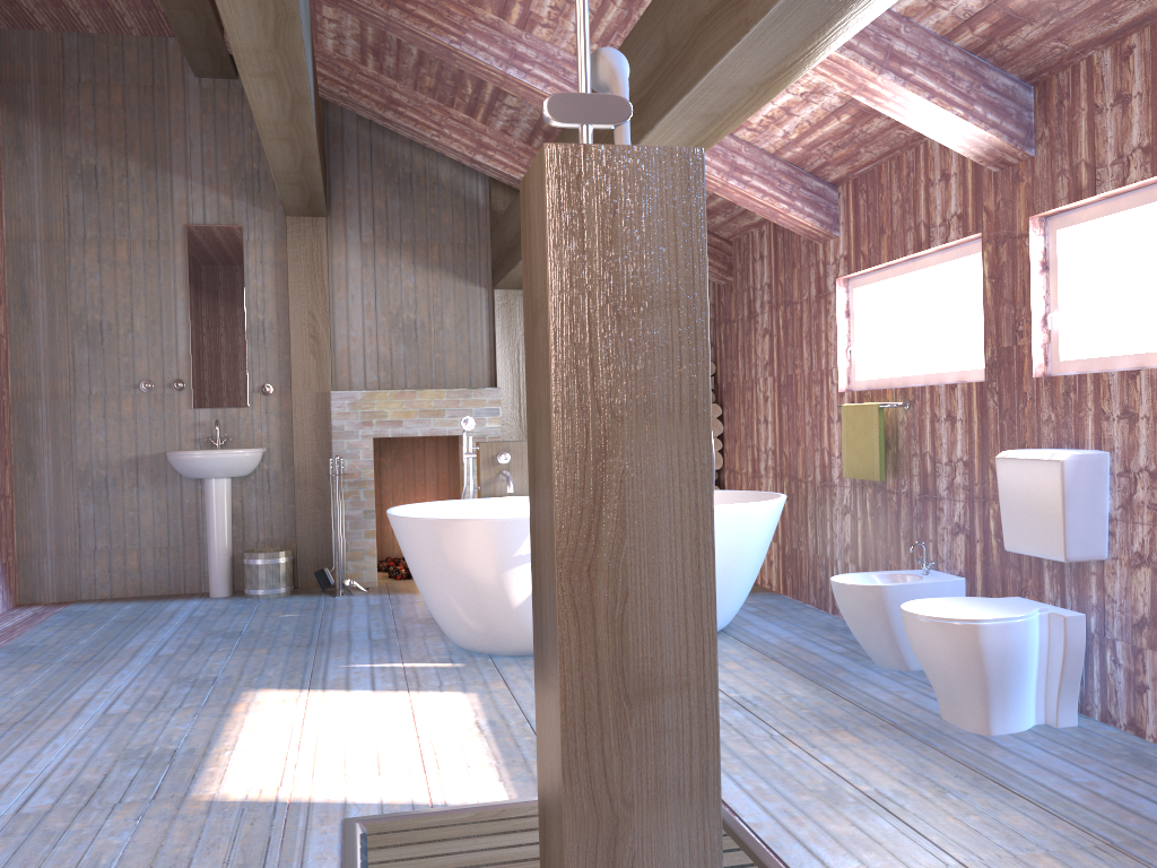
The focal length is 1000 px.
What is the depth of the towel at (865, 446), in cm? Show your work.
Opposite edges: (862, 403), (864, 479)
Real size ≈ 36.3 cm
Apparent size = √((864 − 862)² + (479 − 403)²) = 76 px
Depth = focal length × real size / apparent size = 1000 × 36.3 / 76 = 477.6 cm
